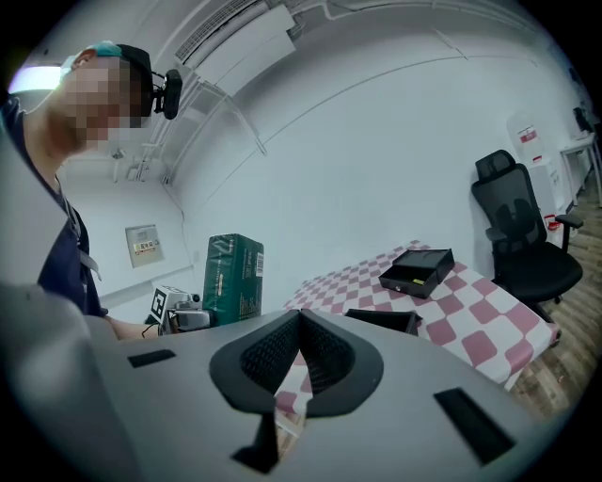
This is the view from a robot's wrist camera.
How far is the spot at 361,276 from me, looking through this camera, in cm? 81.7
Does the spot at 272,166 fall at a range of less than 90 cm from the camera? No.
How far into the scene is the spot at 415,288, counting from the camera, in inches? 15.8
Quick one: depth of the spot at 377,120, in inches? 32.9
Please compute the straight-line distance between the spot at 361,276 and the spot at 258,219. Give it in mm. 1065
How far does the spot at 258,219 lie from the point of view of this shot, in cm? 137.8
